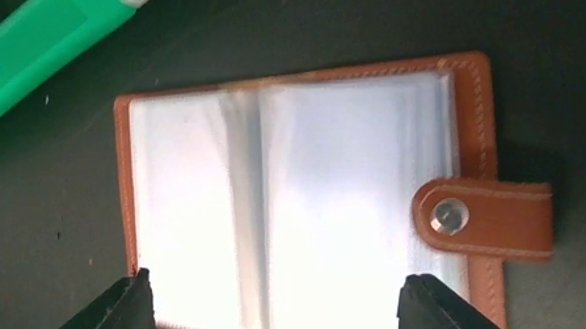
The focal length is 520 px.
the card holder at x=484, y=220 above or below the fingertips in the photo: above
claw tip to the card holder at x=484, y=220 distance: 0.07 meters
